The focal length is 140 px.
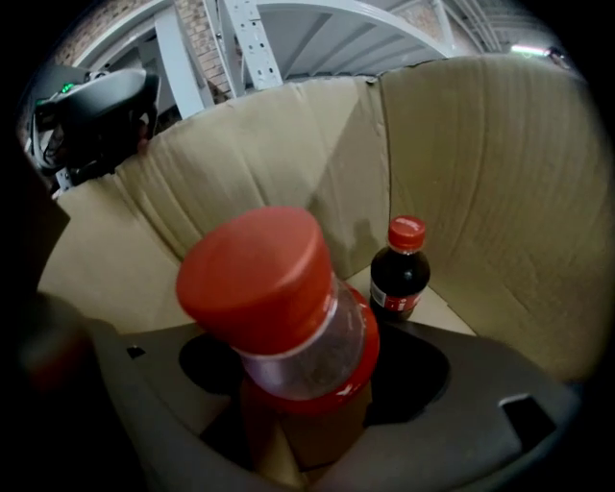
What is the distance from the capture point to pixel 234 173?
4.82 inches

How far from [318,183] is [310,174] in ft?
0.045

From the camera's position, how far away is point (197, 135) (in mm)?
93

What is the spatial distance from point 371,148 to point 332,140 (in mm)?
58

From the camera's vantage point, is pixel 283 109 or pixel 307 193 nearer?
pixel 283 109

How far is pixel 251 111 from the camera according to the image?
10.0cm

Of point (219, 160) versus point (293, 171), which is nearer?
point (219, 160)

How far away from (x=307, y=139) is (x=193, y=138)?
110 mm

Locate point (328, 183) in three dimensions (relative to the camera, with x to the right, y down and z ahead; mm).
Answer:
(23, -69, 162)

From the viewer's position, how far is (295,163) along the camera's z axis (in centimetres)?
13.9

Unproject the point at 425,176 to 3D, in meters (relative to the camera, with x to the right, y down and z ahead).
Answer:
(0.141, -0.080, 0.137)

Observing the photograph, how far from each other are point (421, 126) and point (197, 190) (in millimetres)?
242

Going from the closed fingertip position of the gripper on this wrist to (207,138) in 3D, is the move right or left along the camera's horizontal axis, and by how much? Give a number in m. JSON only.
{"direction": "left", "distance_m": 0.084}

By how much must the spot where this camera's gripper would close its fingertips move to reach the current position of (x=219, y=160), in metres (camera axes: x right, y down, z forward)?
(-0.075, -0.129, 0.005)

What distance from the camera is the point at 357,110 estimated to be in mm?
128

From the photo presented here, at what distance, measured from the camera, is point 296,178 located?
0.481ft

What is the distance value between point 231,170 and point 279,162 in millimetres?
47

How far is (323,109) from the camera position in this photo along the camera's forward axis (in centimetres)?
11.8

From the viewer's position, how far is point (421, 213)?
0.552 ft

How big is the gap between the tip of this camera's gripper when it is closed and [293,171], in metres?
0.132

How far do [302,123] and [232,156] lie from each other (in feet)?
0.246

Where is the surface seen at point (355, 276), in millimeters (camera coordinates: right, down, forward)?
(89, 65, 265)

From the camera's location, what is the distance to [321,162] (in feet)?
0.483
